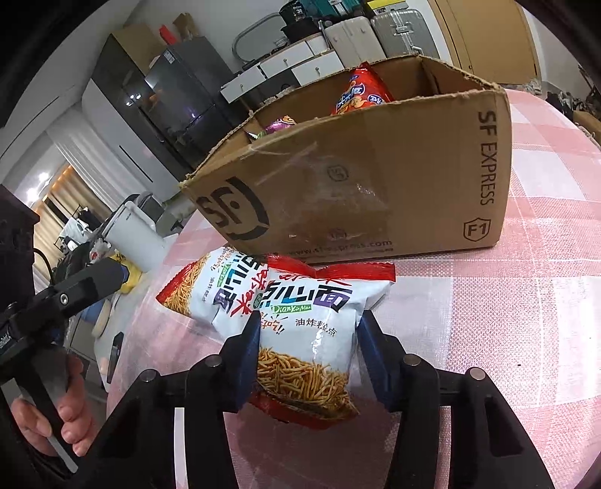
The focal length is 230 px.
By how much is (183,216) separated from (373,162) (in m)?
2.450

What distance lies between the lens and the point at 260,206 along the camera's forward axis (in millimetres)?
135

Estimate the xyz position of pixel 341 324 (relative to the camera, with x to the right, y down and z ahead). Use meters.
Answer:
(0.014, 0.029, 0.101)

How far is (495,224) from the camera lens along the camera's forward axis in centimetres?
10.1

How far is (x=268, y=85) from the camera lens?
61.11 inches

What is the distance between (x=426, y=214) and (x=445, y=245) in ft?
0.102

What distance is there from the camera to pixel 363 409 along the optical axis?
0.106 meters

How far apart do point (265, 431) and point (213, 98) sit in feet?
7.528

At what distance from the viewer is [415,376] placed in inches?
2.44

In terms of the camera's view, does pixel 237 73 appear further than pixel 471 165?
Yes

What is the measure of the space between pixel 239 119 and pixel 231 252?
219.9 cm

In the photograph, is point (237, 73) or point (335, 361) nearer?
point (335, 361)

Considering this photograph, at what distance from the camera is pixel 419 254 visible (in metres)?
0.146

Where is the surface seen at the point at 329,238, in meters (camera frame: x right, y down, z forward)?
(0.012, -0.014, 0.147)

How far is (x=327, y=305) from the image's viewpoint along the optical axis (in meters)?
0.104

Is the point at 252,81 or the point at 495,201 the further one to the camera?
the point at 252,81

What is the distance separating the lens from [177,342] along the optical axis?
0.239m

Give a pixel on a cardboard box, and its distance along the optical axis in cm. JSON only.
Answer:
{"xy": [357, 181], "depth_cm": 10.5}
